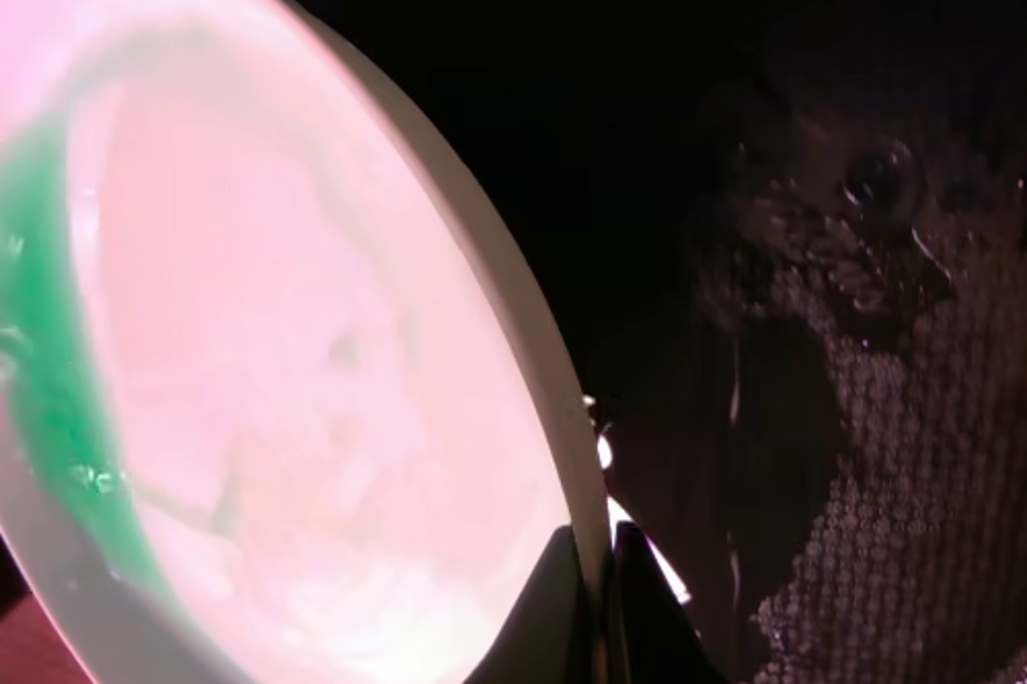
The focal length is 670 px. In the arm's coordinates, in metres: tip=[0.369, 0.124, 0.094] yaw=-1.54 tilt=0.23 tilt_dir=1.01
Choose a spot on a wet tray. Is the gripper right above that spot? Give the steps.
Wet tray: at (921, 378)
Where the gripper would land: (656, 355)
Offset right in the image ≈ 0.070 m
Offset up in the image ≈ -0.001 m
Image right, in the arm's axes = (cos(yaw), sin(yaw)) = (cos(-1.54), sin(-1.54)) = (0.031, -1.000)
Image up, in the arm's axes = (-sin(yaw), cos(yaw)) = (1.000, 0.031)
Move = offset right × image right + offset up × image up = 0.070 × (0.031, -1.000) + (-0.001) × (1.000, 0.031) = (0.001, -0.070) m
Target = tip + move = (0.369, 0.124) + (0.001, -0.070) = (0.370, 0.054) m
Length of the move = √(0.001² + (-0.070)²) = 0.070 m
Lined up (within 0.02 m)? 0.070 ≥ 0.02, so no
